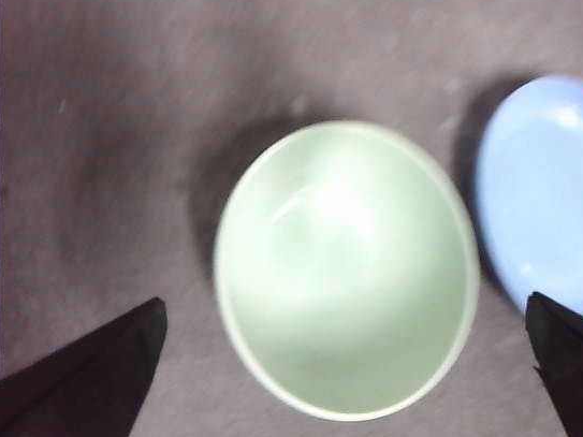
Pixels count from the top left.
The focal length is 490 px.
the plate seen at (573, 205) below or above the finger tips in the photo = Above
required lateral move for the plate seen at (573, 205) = Right
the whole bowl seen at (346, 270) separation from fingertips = 6.2 inches
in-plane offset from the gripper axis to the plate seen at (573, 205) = 6.9 inches right, then 2.9 inches down
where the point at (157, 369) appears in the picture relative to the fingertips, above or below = Below
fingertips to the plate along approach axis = 9.9 inches
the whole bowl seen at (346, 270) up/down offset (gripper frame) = 2.8 inches down
